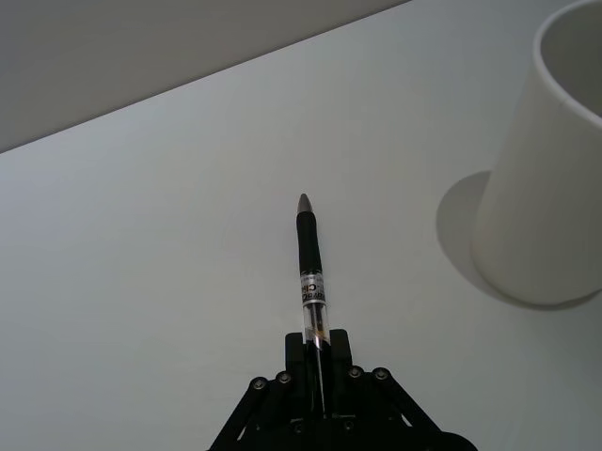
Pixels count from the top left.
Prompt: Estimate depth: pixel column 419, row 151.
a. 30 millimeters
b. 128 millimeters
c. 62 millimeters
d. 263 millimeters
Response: d

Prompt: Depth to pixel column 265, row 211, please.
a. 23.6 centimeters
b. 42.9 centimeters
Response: a

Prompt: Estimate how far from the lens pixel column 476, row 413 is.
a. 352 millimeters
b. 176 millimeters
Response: b

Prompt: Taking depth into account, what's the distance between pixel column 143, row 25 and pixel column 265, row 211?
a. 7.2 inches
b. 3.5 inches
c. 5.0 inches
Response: a

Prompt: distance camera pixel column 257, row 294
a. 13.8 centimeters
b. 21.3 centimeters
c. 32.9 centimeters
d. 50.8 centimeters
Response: b

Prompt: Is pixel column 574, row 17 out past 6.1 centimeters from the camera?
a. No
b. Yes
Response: b

